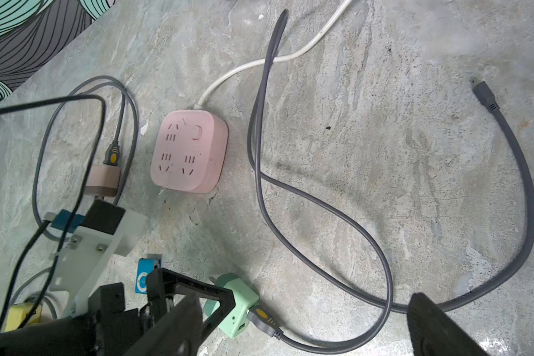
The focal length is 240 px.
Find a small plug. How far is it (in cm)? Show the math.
Pixel: (483, 93)
Edge pixels: (472, 78), (495, 109)
Span in the image = √((495 − 472)² + (109 − 78)²) = 39 px
Actual span ≈ 3.4 cm
Distance = focal length × actual span / span in the image = 240 × 3.4 / 39 = 20.9 cm
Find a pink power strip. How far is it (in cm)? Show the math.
Pixel: (187, 161)
Edge pixels: (180, 190), (199, 110)
Span in the image = √((199 − 180)² + (190 − 110)²) = 82 px
Actual span ≈ 9.9 cm
Distance = focal length × actual span / span in the image = 240 × 9.9 / 82 = 29.0 cm
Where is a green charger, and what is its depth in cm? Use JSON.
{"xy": [233, 324], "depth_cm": 24.9}
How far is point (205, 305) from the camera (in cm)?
21.6
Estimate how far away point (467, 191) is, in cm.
21.7
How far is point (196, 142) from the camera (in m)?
0.307
